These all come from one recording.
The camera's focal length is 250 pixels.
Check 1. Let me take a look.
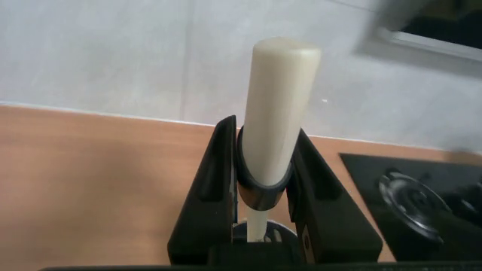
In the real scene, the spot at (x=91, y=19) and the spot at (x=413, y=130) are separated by 39.4 in, point to point.
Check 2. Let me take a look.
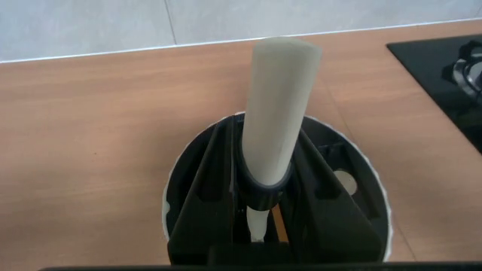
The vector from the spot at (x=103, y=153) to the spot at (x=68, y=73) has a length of 10.0 in.
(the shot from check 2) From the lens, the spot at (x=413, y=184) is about 15.4 in away.
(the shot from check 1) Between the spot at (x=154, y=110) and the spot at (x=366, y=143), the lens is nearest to the spot at (x=154, y=110).
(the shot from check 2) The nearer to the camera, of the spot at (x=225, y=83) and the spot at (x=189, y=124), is the spot at (x=189, y=124).
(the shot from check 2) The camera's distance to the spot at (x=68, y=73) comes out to 20.9 in.
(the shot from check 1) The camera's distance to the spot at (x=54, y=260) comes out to 15.5 in.
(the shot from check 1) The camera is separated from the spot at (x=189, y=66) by 25.1 in.
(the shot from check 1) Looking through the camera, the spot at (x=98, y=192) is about 19.6 in away.
